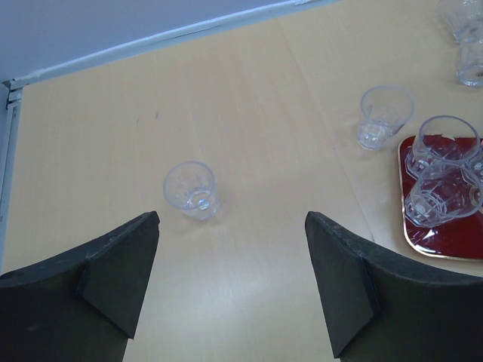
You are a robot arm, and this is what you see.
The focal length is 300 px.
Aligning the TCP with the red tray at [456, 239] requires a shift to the right.
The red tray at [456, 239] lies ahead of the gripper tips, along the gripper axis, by 8.8 centimeters.
